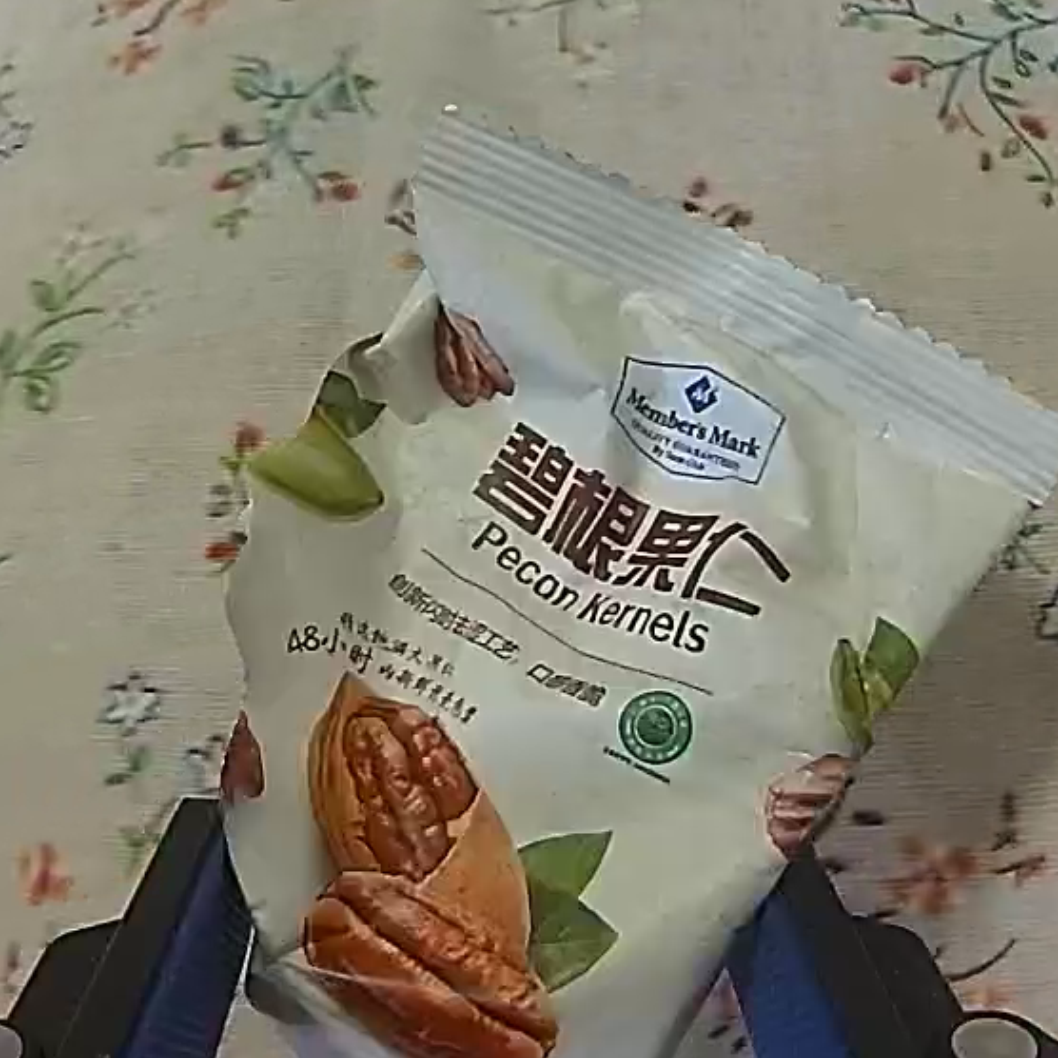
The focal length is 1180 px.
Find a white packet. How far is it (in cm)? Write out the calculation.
Location: (590, 575)
Edge pixels: (250, 496), (829, 817)
Apparent size = √((829 − 250)² + (817 − 496)²) = 662 px
Physical size ≈ 6.2 cm
Distance from the camera = focal length × physical size ÷ apparent size = 1180 × 6.2 ÷ 662 = 11.1 cm
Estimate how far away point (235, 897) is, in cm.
10.4
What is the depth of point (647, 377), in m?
0.105
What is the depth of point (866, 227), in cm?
17.0
